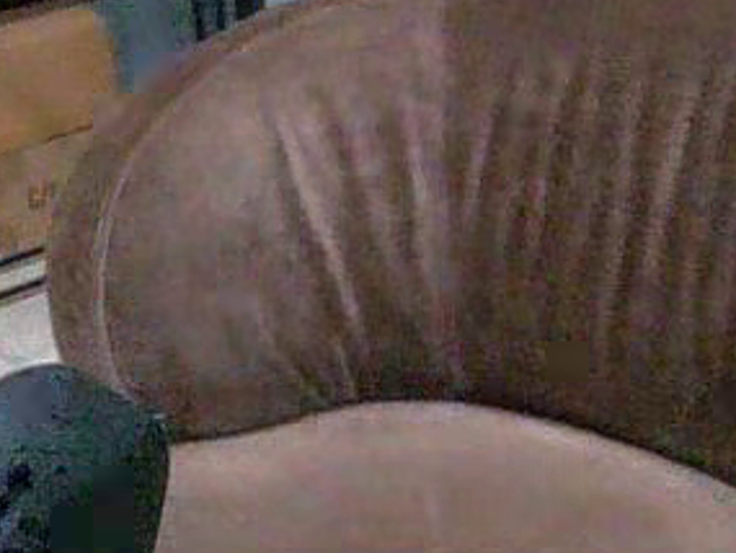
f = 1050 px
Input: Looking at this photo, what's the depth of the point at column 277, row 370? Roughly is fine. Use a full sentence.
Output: The point at column 277, row 370 appears at a camera distance of 86 centimeters.
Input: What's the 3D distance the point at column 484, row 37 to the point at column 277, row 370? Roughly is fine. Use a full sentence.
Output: distance from the point at column 484, row 37 to the point at column 277, row 370 is roughly 32 centimeters
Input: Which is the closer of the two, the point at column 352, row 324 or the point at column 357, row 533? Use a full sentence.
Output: Comparing the point at column 352, row 324 with the point at column 357, row 533, the nearer to the camera is the point at column 357, row 533.
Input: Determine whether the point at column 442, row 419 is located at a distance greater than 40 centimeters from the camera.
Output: Yes
